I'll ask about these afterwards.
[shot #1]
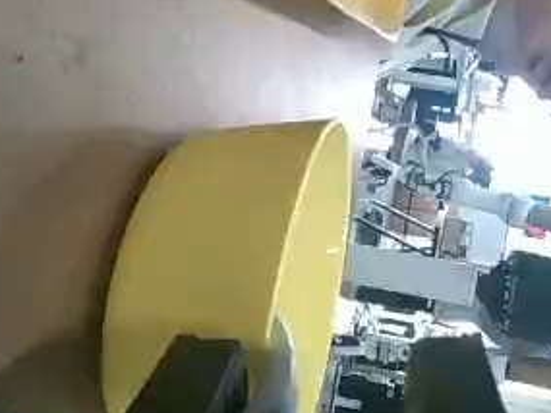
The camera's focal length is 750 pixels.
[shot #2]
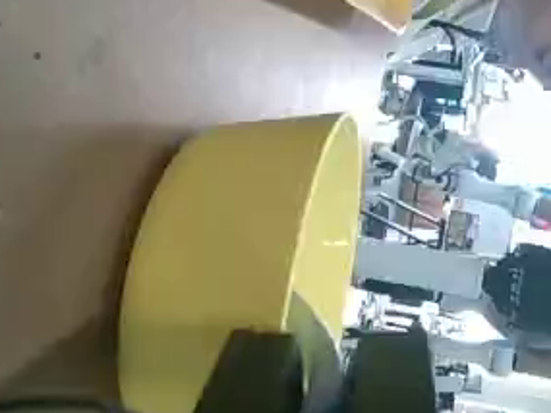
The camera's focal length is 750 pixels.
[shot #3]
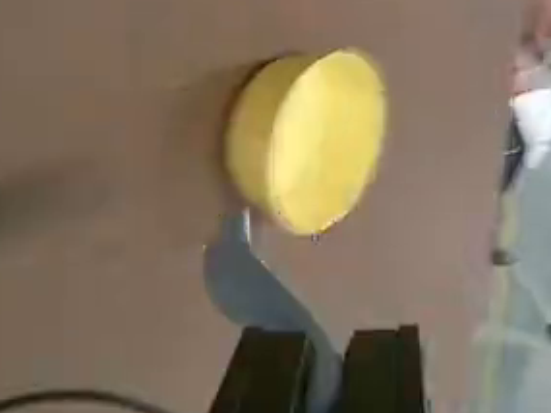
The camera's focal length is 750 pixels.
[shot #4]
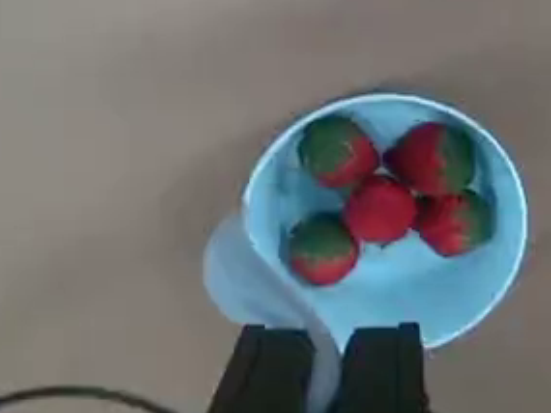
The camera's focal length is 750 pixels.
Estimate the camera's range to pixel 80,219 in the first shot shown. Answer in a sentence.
Pixel 80,219 in the first shot shown has a depth from the camera of 185 millimeters.
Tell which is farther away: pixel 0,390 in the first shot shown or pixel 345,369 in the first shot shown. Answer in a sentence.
As for pixel 0,390 in the first shot shown and pixel 345,369 in the first shot shown, the farther away is pixel 345,369 in the first shot shown.
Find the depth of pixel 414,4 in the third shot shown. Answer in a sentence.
The distance between the lens and pixel 414,4 in the third shot shown is 593 millimeters.
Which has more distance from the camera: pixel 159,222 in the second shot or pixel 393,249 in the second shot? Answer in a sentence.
Measured from the camera, the farther of pixel 393,249 in the second shot and pixel 159,222 in the second shot is pixel 393,249 in the second shot.
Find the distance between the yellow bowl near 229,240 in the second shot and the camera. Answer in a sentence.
The camera sees the yellow bowl near 229,240 in the second shot at a depth of 188 millimeters.
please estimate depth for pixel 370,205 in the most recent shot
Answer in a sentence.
In camera coordinates, pixel 370,205 in the most recent shot has a depth of 316 millimeters.
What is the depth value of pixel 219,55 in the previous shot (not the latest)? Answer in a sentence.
The camera sees pixel 219,55 in the previous shot (not the latest) at a depth of 447 millimeters.
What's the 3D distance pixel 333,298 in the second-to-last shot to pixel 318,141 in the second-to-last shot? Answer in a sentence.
Taking depth into account, pixel 333,298 in the second-to-last shot and pixel 318,141 in the second-to-last shot are 168 millimeters apart.
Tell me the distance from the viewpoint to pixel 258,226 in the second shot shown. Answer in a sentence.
From the lens, pixel 258,226 in the second shot shown is about 186 millimeters away.
